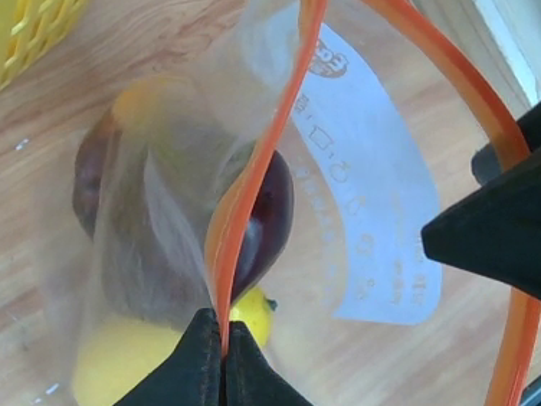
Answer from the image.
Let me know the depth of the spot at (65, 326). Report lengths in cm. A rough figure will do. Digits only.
34
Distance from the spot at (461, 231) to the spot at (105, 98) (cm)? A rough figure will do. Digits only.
27
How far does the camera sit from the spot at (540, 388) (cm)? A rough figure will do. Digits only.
48
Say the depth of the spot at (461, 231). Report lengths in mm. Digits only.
162
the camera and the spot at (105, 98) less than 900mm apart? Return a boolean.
true
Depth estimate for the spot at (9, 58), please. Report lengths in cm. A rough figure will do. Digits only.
28
